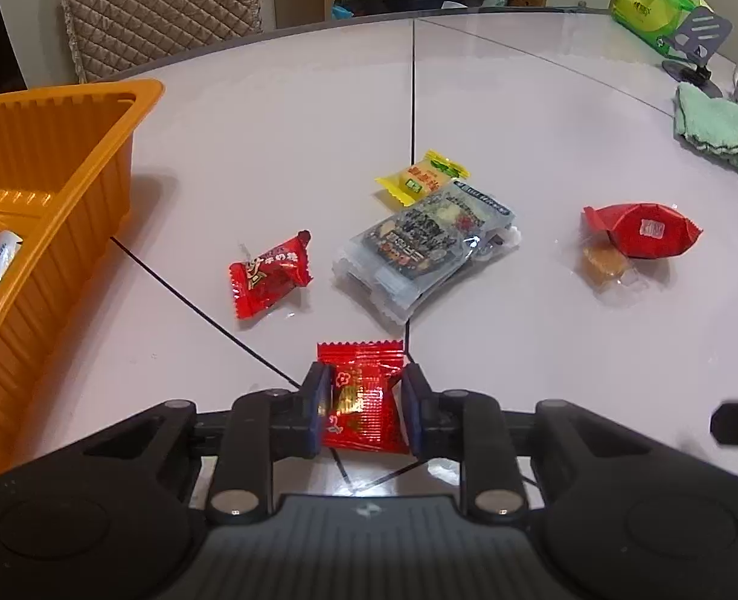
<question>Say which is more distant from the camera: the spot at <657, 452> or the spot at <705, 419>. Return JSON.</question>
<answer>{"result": "spot at <705, 419>"}</answer>
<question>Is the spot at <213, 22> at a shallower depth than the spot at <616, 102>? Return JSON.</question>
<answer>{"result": false}</answer>
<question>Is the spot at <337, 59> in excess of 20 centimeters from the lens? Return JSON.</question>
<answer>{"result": true}</answer>
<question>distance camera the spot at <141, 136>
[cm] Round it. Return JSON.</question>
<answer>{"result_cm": 27}</answer>
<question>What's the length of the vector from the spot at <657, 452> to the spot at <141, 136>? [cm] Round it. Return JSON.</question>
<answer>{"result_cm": 33}</answer>
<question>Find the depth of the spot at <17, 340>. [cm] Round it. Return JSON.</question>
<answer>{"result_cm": 14}</answer>
